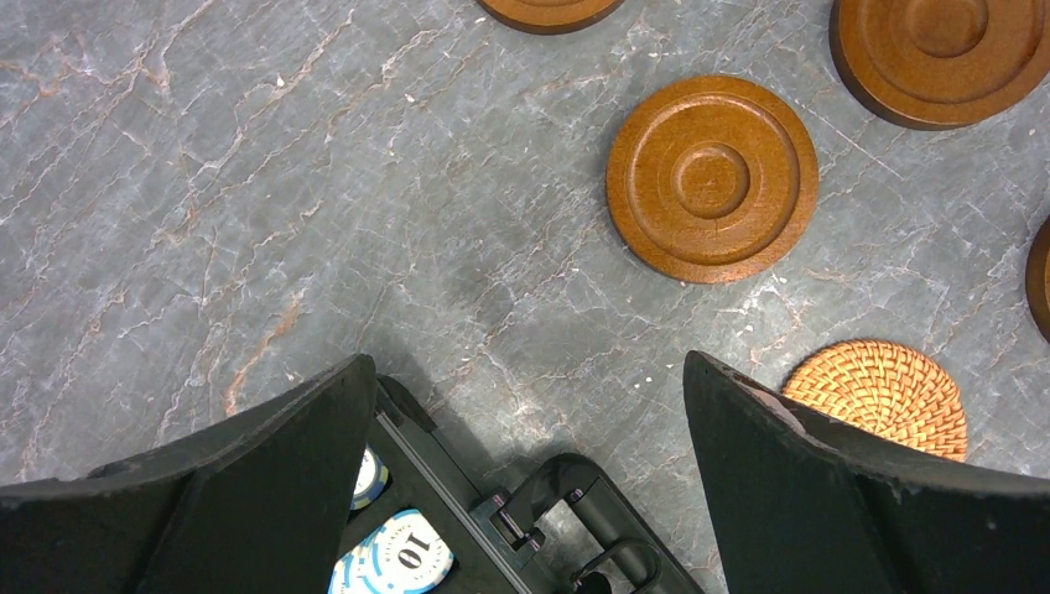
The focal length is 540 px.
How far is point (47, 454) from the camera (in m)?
0.326
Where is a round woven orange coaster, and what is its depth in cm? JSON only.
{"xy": [869, 383], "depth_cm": 27.9}
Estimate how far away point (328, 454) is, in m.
0.114
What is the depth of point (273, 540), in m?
0.090
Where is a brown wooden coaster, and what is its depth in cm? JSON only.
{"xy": [712, 178], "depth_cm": 28.6}
